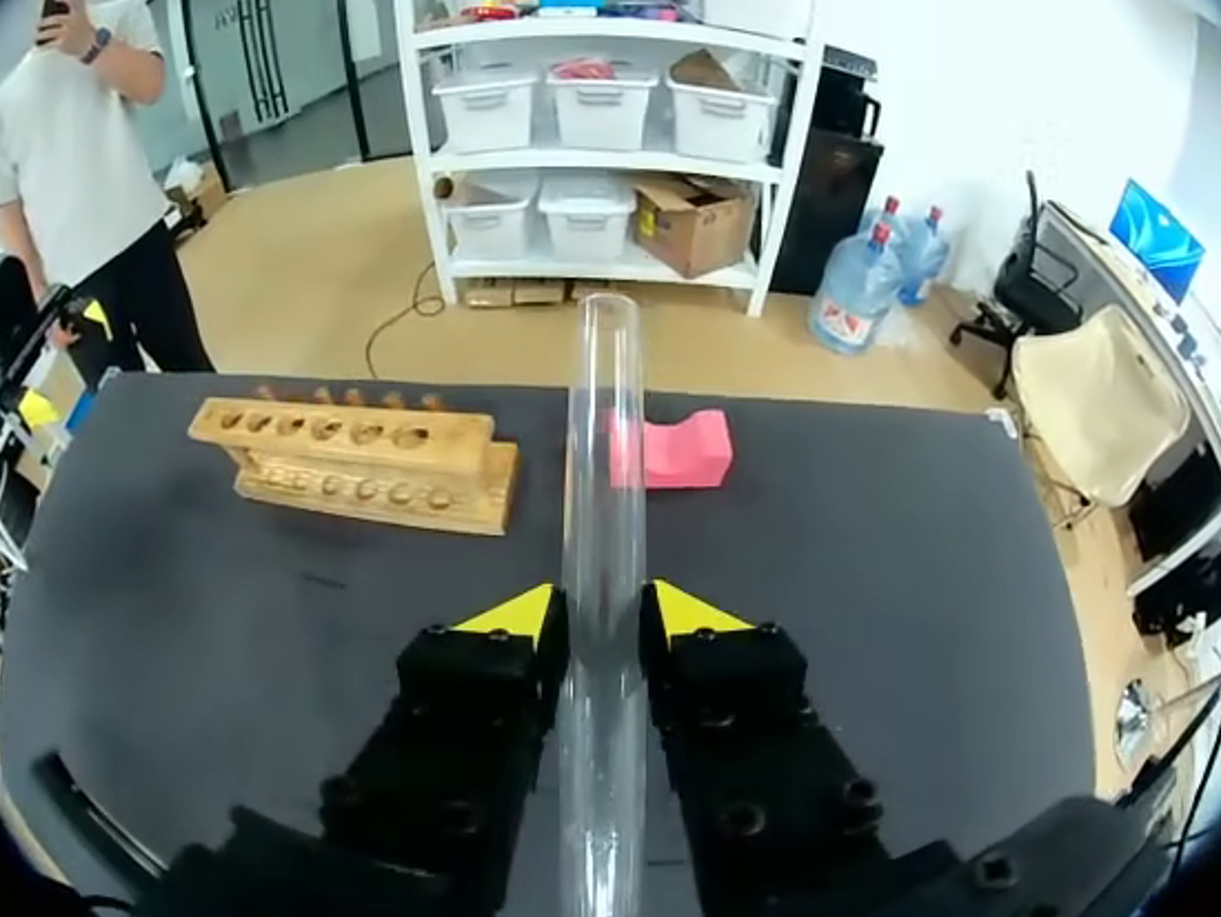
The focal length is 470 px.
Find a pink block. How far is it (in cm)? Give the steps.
Position in the image: (675, 449)
Opposite edges: (689, 416), (689, 489)
Span in the image = 489 − 416 = 73 px
True span ≈ 5.1 cm
Distance = focal length × true span / span in the image = 470 × 5.1 / 73 = 32.8 cm
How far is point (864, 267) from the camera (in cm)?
132.4
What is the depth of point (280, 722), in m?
0.195
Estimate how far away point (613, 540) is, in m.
0.111
